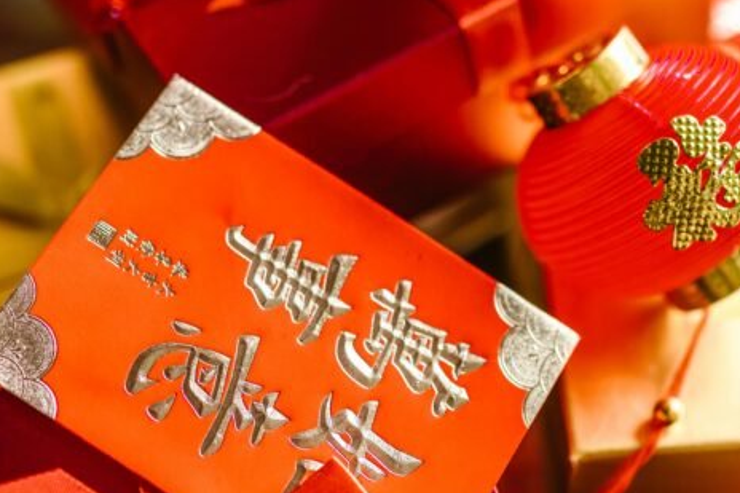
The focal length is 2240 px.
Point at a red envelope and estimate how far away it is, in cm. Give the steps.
Position in the image: (271, 334)
Endpoints: (40, 260), (530, 417)
Size in the image = √((530 − 40)² + (417 − 260)²) = 515 px
Real size ≈ 11.8 cm
Distance from the camera = focal length × real size / size in the image = 2240 × 11.8 / 515 = 51.3 cm
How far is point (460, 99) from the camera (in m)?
0.571
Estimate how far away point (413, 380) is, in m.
0.514
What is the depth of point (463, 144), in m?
0.591
